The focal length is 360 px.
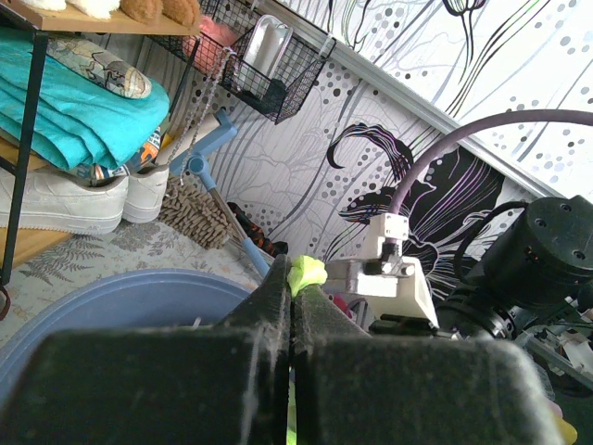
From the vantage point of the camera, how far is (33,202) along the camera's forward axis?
524 mm

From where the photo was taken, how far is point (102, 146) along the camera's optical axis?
433mm

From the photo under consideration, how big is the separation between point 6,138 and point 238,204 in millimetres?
556

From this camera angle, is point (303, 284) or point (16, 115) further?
point (16, 115)

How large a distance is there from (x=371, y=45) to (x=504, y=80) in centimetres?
24.7

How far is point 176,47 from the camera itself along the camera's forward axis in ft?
2.050

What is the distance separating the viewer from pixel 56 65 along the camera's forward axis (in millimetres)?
474

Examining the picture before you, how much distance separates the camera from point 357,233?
2.806 feet

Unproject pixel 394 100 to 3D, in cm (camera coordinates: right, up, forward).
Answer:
(19.2, 25.2, 70.5)

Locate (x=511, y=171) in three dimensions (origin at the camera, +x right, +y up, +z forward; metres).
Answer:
(0.416, 0.111, 0.688)

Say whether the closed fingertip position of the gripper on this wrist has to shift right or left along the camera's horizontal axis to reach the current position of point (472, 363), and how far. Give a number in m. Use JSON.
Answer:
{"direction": "right", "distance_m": 0.018}

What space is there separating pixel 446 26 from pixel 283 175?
437 millimetres

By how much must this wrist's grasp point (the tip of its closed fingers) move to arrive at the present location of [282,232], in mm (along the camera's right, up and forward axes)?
(-36, 6, 770)

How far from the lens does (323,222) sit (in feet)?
2.858

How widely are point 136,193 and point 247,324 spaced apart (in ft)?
2.013

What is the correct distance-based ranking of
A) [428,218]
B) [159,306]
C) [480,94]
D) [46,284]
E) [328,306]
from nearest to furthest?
[328,306] → [159,306] → [46,284] → [480,94] → [428,218]

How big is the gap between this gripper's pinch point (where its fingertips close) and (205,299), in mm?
185

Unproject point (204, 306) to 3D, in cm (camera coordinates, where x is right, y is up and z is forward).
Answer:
(-8.0, -6.8, 31.2)

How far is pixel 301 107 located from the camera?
76.7cm

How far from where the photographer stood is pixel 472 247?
780 millimetres

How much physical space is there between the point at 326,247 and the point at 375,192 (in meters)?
0.192

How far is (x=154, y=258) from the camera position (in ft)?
2.243

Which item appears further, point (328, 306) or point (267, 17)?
point (267, 17)

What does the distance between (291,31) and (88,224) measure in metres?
0.467

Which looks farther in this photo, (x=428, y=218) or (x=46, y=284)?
(x=428, y=218)

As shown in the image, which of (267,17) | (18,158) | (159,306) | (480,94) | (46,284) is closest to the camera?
(159,306)

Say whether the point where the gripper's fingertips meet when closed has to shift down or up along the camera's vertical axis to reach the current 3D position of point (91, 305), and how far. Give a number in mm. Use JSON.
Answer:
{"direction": "down", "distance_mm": 40}
